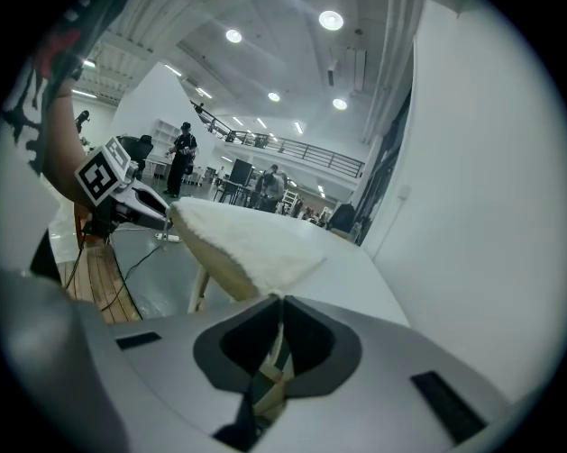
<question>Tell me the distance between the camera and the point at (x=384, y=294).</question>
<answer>It's about 0.29 m away.</answer>
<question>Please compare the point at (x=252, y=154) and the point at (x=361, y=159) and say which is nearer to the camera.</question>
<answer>The closer one is the point at (x=361, y=159).</answer>
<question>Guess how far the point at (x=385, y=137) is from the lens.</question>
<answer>It's roughly 3.95 m from the lens.</answer>
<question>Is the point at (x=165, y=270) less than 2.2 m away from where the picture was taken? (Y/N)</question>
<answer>Y.</answer>
